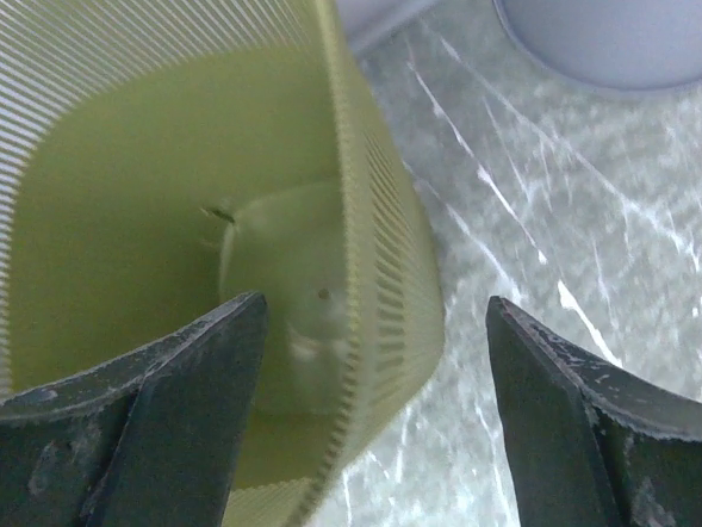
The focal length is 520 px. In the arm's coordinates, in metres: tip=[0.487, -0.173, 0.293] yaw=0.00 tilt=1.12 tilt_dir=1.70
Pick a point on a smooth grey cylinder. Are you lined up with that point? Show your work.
Smooth grey cylinder: at (638, 23)
Where the gripper would land if it went straight down: (375, 304)
Error right in the image ≈ 0.123 m
Error up in the image ≈ 0.213 m
Image right, in the arm's axes = (cos(yaw), sin(yaw)) = (cos(0.00), sin(0.00)) = (1.000, 0.000)
Image up, in the arm's axes = (-sin(yaw), cos(yaw)) = (0.000, 1.000)
Move = error right × image right + error up × image up = 0.123 × (1.000, 0.000) + 0.213 × (0.000, 1.000) = (0.123, 0.213) m
Goal = tip + move = (0.487, -0.173) + (0.123, 0.213) = (0.610, 0.040) m
Distance to move = √(0.123² + 0.213²) = 0.246 m
Lined up (within 0.02 m)? 0.246 ≥ 0.02, so no
